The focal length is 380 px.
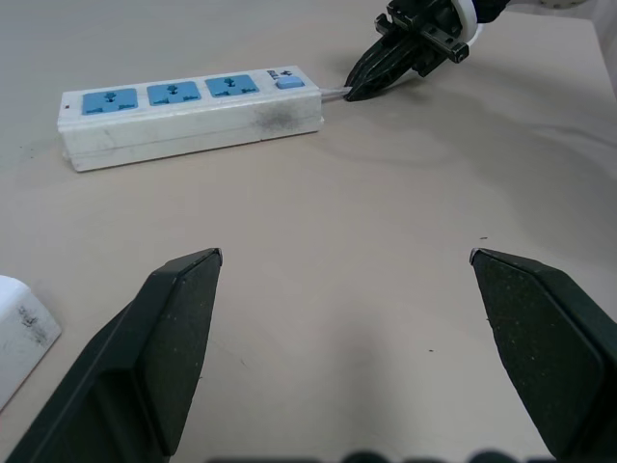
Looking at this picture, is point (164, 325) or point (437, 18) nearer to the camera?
point (164, 325)

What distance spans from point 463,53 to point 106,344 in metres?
0.32

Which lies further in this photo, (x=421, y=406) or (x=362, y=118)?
(x=362, y=118)

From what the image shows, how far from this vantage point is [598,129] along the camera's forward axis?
315 millimetres

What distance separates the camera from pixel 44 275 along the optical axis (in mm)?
182

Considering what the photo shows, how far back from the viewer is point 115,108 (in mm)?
242

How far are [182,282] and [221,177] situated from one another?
0.18m

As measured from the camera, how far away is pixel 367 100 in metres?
0.34

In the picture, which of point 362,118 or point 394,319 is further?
point 362,118

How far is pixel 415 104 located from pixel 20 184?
0.30m

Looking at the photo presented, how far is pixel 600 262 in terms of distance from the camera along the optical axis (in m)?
0.20

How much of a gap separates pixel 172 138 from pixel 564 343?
245mm

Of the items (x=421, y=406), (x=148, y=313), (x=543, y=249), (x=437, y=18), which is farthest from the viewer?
(x=437, y=18)

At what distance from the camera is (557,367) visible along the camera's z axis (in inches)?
2.69

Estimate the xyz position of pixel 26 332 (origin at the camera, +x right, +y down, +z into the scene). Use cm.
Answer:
(-10.8, 3.8, 14.3)

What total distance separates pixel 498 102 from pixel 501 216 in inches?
6.58

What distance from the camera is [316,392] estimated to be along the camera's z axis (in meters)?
0.15

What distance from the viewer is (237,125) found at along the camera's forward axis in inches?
10.47

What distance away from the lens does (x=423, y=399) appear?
0.15m

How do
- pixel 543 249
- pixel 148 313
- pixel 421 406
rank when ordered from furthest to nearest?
1. pixel 543 249
2. pixel 421 406
3. pixel 148 313

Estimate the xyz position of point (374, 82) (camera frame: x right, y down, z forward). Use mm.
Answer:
(56, -129, 325)

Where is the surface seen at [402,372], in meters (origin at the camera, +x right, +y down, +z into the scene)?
(0.038, 0.057, 0.154)
